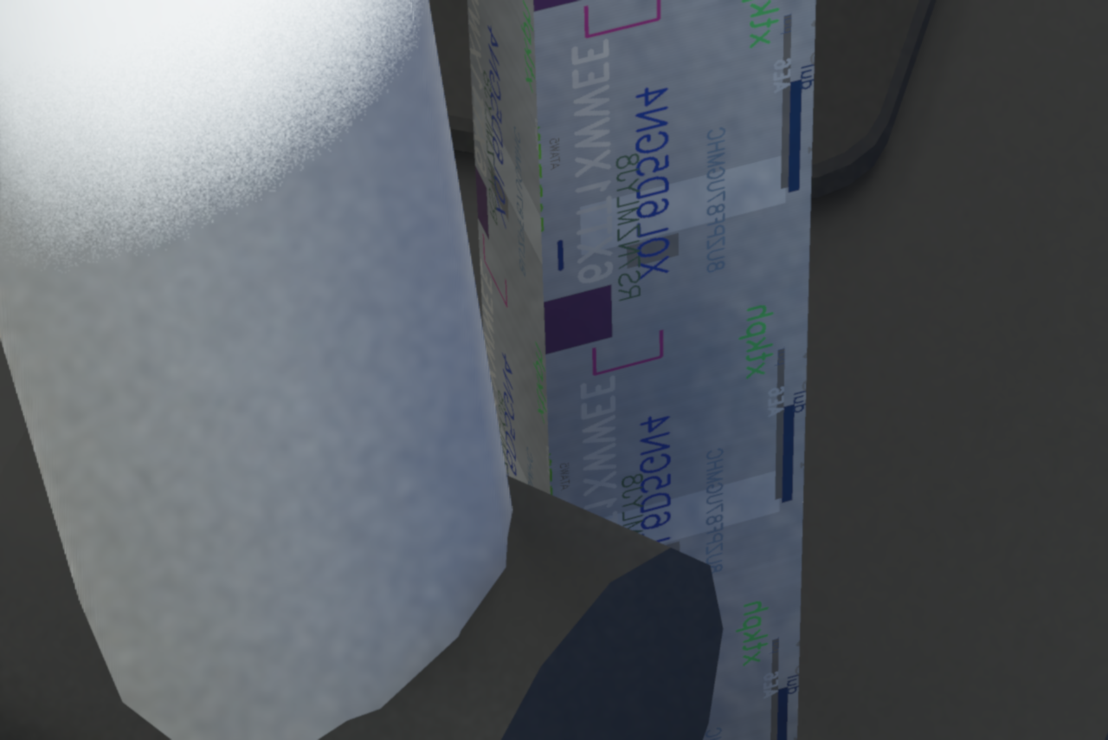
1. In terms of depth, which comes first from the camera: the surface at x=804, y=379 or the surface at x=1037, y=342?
surface at x=804, y=379
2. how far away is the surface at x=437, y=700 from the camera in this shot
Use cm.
65.5
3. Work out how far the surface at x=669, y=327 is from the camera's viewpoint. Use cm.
74.6
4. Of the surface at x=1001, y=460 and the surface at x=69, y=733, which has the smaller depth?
surface at x=69, y=733
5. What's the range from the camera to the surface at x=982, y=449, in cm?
89.0
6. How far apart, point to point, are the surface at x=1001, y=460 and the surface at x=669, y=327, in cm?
16.0
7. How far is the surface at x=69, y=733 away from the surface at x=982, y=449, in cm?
26.8
